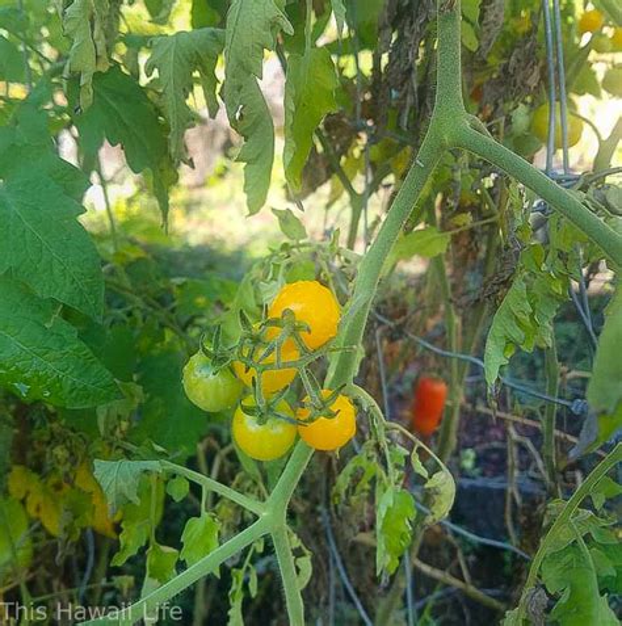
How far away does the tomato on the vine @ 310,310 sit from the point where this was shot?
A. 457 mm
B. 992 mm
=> A. 457 mm
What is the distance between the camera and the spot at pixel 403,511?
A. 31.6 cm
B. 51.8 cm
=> B. 51.8 cm
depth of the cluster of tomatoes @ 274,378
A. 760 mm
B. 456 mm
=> B. 456 mm
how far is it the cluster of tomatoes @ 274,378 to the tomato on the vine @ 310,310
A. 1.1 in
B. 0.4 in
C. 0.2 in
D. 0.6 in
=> A. 1.1 in
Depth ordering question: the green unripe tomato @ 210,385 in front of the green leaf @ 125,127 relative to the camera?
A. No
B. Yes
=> B. Yes
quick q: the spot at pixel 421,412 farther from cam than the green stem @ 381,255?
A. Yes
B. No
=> A. Yes
